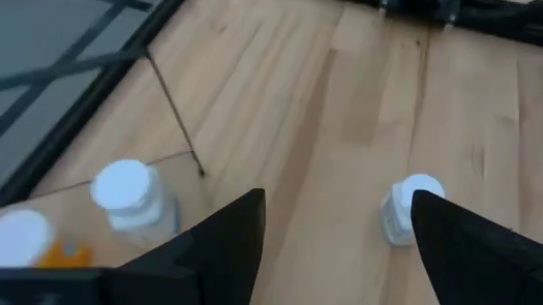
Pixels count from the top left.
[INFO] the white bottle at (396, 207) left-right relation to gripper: Right
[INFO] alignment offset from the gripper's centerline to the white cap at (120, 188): 14.5 centimetres left / 4.9 centimetres down
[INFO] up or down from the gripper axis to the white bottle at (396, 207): Down
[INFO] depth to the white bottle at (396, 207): 30.8 centimetres
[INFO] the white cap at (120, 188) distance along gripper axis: 11.1 centimetres
